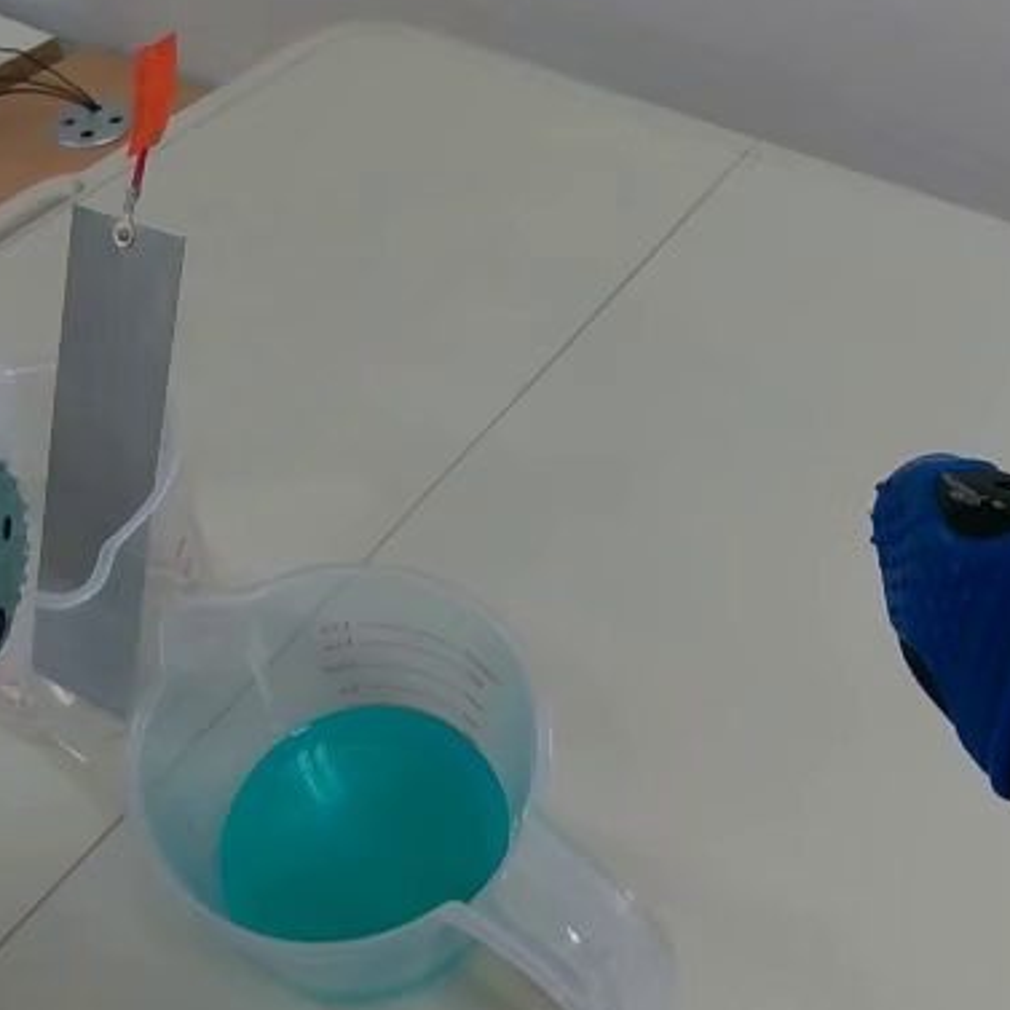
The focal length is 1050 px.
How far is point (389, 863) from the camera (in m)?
0.288
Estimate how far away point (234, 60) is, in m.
0.944
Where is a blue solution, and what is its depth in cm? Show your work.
Position in the image: (363, 821)
Edge pixels: (218, 868), (493, 777)
Size in the image = √((493 − 218)² + (868 − 777)²) = 290 px
True size ≈ 7.8 cm
Depth = focal length × true size ÷ size in the image = 1050 × 7.8 ÷ 290 = 28.2 cm
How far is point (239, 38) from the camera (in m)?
0.922
